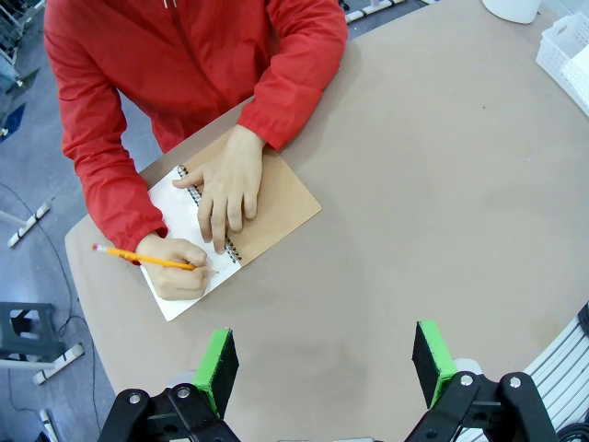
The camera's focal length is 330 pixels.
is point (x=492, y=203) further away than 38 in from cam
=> No
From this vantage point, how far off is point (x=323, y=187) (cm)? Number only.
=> 47.5
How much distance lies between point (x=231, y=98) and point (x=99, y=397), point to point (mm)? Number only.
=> 1611
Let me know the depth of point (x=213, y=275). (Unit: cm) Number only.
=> 46.6
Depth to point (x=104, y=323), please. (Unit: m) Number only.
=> 0.483
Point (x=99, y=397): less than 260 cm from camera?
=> Yes
